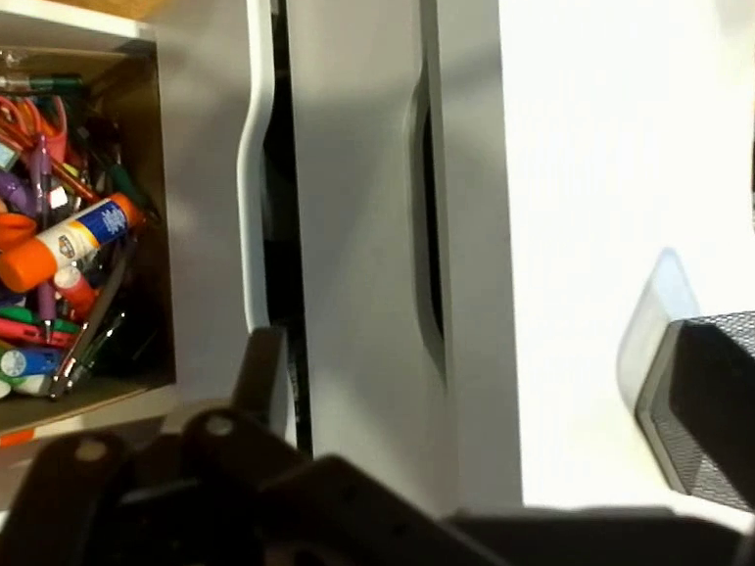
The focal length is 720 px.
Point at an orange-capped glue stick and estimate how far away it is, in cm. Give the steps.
Pixel: (28, 263)
Opposite edges: (1, 279), (135, 207)
Size in the image = sqrt((135 - 1)^2 + (279 - 207)^2) = 152 px
Actual size ≈ 10.0 cm
Depth = focal length * actual size / size in the image = 720 * 10.0 / 152 = 47.4 cm
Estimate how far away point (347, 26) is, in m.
0.376
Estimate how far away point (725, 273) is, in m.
0.453
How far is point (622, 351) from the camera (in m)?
0.352
